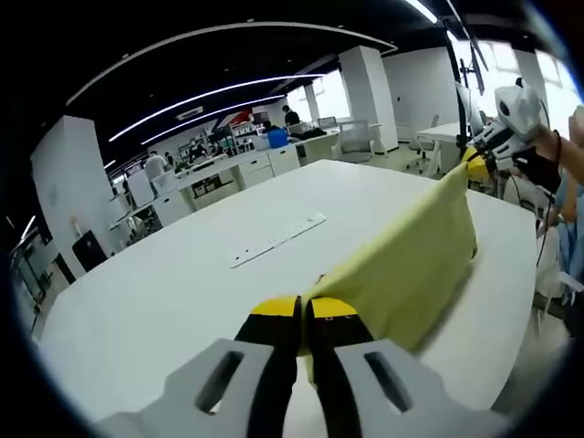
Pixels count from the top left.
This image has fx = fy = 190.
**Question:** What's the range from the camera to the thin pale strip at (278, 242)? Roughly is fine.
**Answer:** 510 millimetres

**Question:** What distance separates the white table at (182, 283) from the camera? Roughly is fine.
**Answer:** 421 millimetres

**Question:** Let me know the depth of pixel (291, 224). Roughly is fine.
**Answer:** 575 millimetres

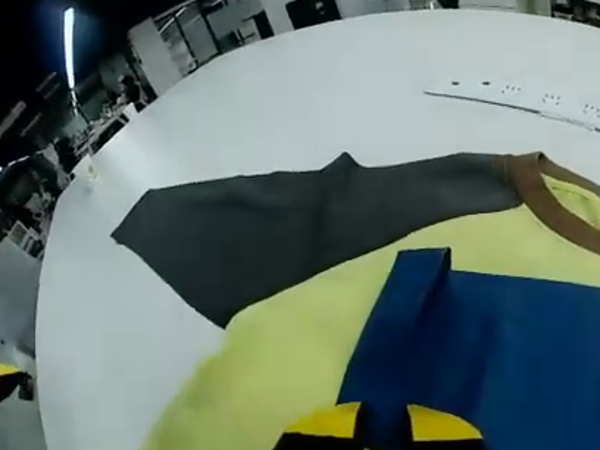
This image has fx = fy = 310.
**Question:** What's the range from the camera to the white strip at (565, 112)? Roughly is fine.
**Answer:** 187 millimetres

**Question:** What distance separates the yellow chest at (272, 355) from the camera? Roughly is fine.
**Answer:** 146 millimetres

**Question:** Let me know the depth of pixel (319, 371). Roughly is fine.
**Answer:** 130 millimetres

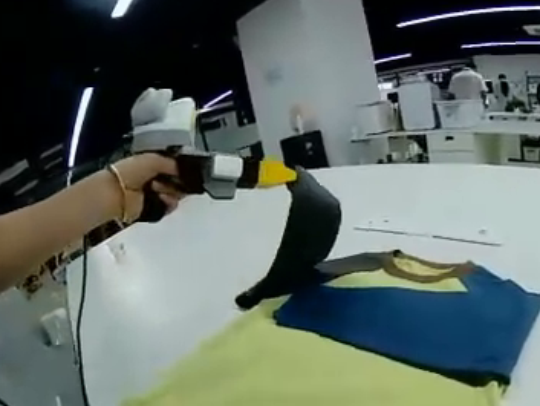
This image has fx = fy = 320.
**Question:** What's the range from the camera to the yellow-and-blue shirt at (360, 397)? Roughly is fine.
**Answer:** 230 millimetres

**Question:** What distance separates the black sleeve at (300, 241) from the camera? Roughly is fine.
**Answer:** 364 millimetres

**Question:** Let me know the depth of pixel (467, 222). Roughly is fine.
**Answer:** 502 millimetres

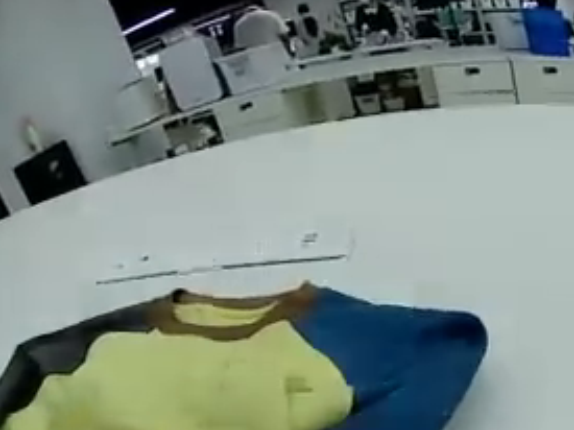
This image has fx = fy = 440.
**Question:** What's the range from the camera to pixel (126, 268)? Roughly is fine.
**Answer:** 500 millimetres

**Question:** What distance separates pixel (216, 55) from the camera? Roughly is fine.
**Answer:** 2343 millimetres

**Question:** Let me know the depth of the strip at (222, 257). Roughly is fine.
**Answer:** 444 millimetres

